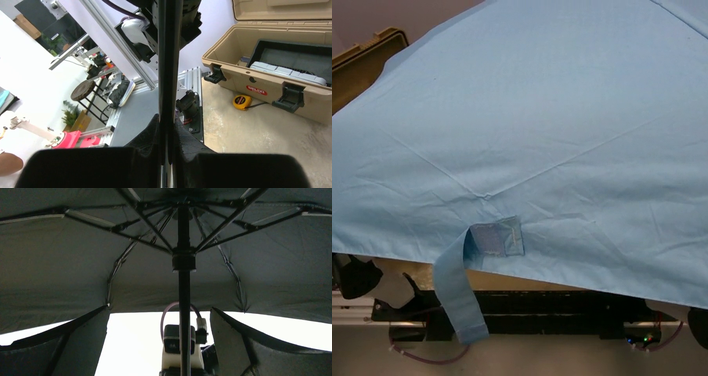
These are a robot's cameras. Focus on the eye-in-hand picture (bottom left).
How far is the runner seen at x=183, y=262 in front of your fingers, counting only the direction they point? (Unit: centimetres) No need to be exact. 3 cm
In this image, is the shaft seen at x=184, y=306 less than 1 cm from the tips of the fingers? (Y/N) N
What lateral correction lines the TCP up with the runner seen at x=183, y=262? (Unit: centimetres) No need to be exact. Right: 2 cm
